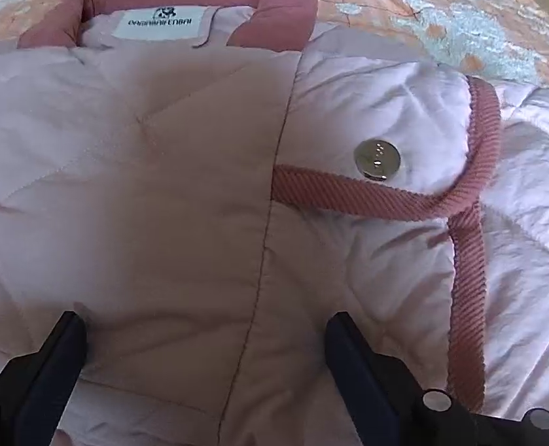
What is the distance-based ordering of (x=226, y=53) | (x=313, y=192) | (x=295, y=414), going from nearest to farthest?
(x=295, y=414), (x=313, y=192), (x=226, y=53)

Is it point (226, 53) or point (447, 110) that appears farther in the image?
point (226, 53)

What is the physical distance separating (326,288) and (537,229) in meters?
0.09

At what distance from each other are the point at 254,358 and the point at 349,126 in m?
0.08

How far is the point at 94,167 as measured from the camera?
0.12 metres

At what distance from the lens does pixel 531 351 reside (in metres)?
0.11

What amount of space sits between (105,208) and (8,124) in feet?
0.21

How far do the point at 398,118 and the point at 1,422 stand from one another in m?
0.14

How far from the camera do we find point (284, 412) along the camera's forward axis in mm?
97

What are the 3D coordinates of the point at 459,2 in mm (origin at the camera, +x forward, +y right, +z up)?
(370, 220, 241)

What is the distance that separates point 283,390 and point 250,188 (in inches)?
2.34

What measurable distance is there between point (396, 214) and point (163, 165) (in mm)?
73

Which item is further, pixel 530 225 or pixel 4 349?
pixel 530 225

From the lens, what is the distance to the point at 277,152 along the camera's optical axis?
0.415 feet

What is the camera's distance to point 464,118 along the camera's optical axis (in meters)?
0.12

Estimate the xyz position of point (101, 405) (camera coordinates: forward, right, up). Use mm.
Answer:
(100, -48, -54)

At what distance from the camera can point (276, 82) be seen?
0.14m

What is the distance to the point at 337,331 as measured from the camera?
9.7cm

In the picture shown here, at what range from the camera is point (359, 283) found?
10.7 cm

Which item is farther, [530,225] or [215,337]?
[530,225]

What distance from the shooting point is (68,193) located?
4.53 inches

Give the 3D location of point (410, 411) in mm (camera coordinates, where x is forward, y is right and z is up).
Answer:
(72, 29, -38)

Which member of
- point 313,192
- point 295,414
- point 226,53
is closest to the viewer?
point 295,414
